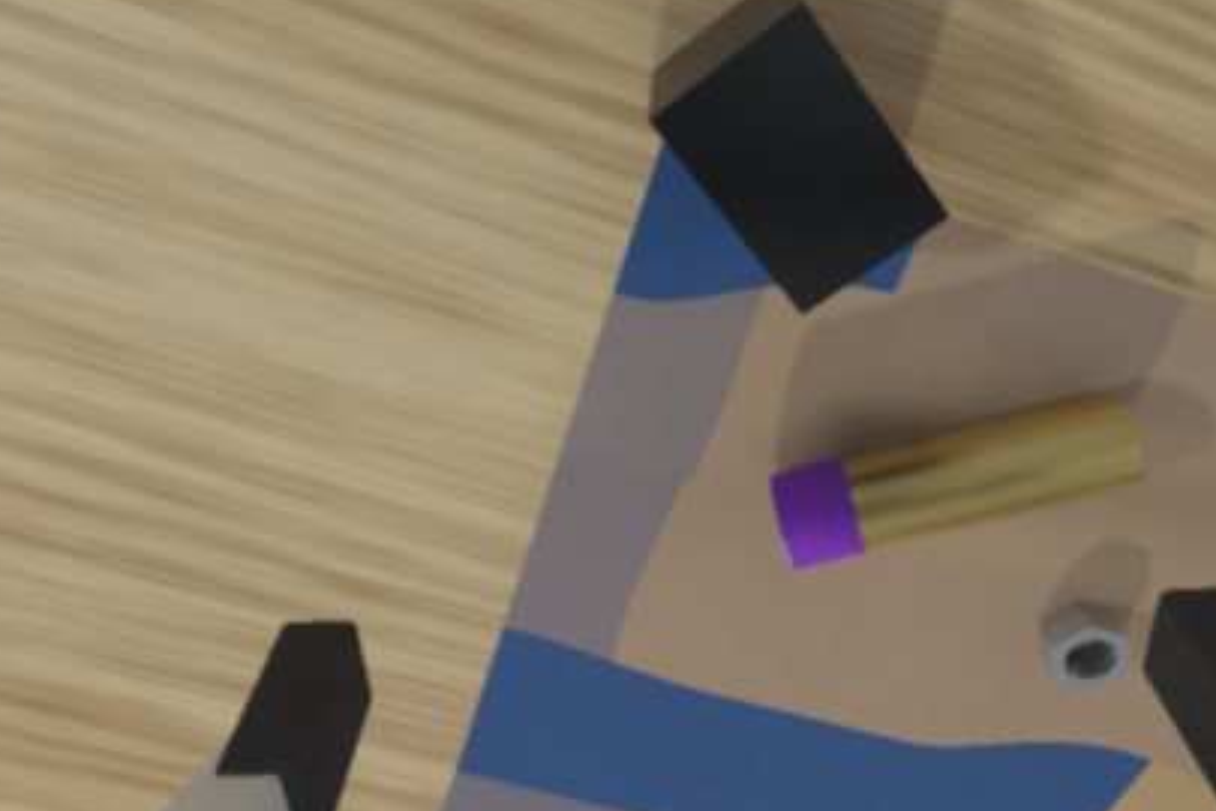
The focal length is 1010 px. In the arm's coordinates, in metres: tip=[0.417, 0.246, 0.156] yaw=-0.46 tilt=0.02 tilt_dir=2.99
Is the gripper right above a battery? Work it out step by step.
Battery: at (959, 479)
Where the gripper would land: (730, 381)
Offset right in the picture ~ 0.039 m
Offset up in the picture ~ -0.012 m
Picture right, in the arm's axes = (cos(yaw), sin(yaw)) = (cos(-0.46), sin(-0.46)) = (0.896, -0.444)
Picture up, in the arm's axes = (-sin(yaw), cos(yaw)) = (0.444, 0.896)
Move = offset right * picture right + offset up * picture up = 0.039 * (0.896, -0.444) + (-0.012) * (0.444, 0.896) = (0.030, -0.028) m
Target = tip + move = (0.417, 0.246) + (0.030, -0.028) = (0.447, 0.218) m
Distance to move = sqrt(0.030**2 + (-0.028)**2) = 0.041 m
Lined up (within 0.02 m)? 0.041 >= 0.02, so no
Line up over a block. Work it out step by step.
Block: at (791, 145)
Where the gripper would land: (730, 381)
Offset right in the picture ~ 0.006 m
Offset up in the picture ~ 0.055 m
Picture right, in the arm's axes = (cos(yaw), sin(yaw)) = (cos(-0.46), sin(-0.46)) = (0.896, -0.444)
Picture up, in the arm's axes = (-sin(yaw), cos(yaw)) = (0.444, 0.896)
Move = offset right * picture right + offset up * picture up = 0.006 * (0.896, -0.444) + 0.055 * (0.444, 0.896) = (0.030, 0.047) m
Target = tip + move = (0.417, 0.246) + (0.030, 0.047) = (0.447, 0.293) m
Distance to move = sqrt(0.030**2 + 0.047**2) = 0.056 m
Lined up already (within 0.02 m)? 0.056 >= 0.02, so no
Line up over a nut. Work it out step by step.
Nut: at (1091, 656)
Where the gripper would land: (730, 381)
Offset right in the picture ~ 0.078 m
Offset up in the picture ~ -0.069 m
Picture right, in the arm's axes = (cos(yaw), sin(yaw)) = (cos(-0.46), sin(-0.46)) = (0.896, -0.444)
Picture up, in the arm's axes = (-sin(yaw), cos(yaw)) = (0.444, 0.896)
Move = offset right * picture right + offset up * picture up = 0.078 * (0.896, -0.444) + (-0.069) * (0.444, 0.896) = (0.039, -0.096) m
Target = tip + move = (0.417, 0.246) + (0.039, -0.096) = (0.456, 0.150) m
Distance to move = sqrt(0.039**2 + (-0.096)**2) = 0.104 m
Lined up already (within 0.02 m)? 0.104 >= 0.02, so no
